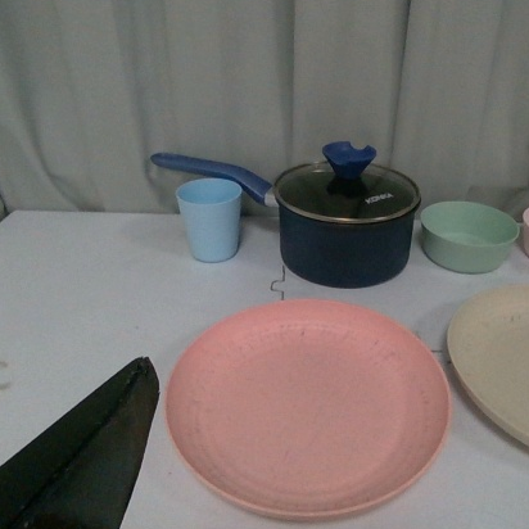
Operator: Check the distance from my fingertips to the pink plate at [308, 408]. Measure in millimeters. Roughly is fine.
Robot: 341
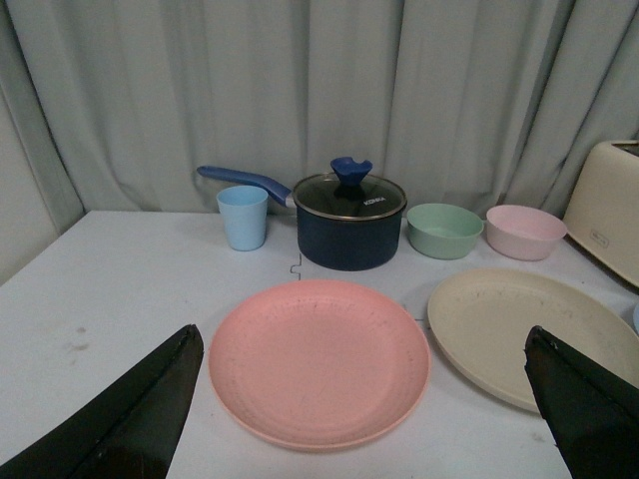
Operator: Check the distance from my fingertips to the pink plate at [320, 362]. Measure in millimeters. Roughly is fine.
Robot: 342
